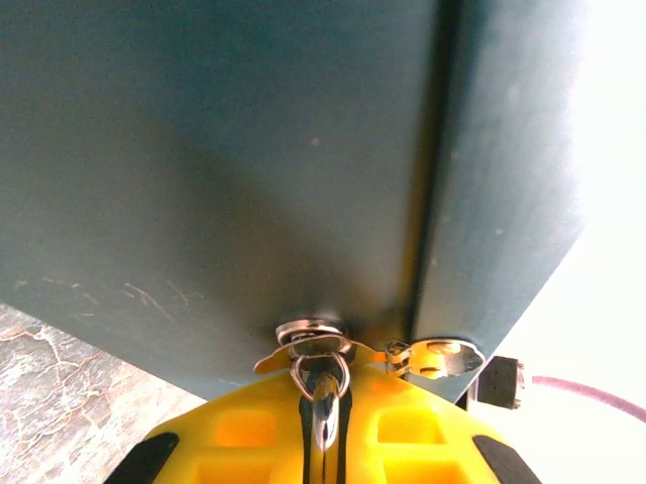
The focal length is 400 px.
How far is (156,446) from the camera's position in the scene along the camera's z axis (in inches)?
2.36

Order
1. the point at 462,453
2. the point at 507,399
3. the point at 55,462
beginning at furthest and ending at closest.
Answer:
the point at 507,399 > the point at 55,462 > the point at 462,453

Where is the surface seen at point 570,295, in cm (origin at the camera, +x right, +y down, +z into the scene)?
(34.5, 7.2, 53.8)

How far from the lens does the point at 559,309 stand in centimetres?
54.1

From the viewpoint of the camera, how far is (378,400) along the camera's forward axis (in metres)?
0.07

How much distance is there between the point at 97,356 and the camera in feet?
0.43

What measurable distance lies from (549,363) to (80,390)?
1.918ft

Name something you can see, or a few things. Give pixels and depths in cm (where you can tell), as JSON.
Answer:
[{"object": "keyhole", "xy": [311, 331], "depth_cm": 7.9}, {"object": "key", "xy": [323, 408]}]

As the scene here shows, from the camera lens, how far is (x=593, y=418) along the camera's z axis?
513 millimetres

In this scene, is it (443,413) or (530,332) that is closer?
(443,413)

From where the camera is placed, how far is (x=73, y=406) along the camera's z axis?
0.13 m

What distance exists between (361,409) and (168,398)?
13.3 cm

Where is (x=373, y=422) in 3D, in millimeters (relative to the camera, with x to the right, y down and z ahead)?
(10, 31, 68)

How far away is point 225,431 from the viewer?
0.228 feet

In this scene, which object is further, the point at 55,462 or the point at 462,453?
the point at 55,462

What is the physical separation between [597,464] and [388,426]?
24.14 inches

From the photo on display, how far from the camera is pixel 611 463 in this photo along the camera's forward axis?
1.652 feet

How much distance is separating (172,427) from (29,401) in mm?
74
